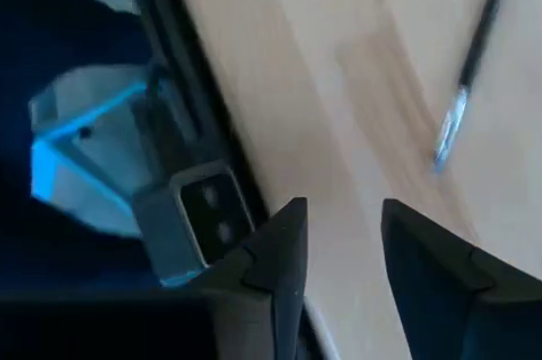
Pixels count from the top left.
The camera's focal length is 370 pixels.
Is the brush at [471, 56] right of the gripper or left of it?

right

Along the direction of approach, how far does the brush at [471, 56] lie ahead of the tips? (in millimeters)

approximately 76 millimeters

Gripper frame: the brush at [471, 56]'s up/down offset from the tool axis? (in millimeters)

37 millimeters up

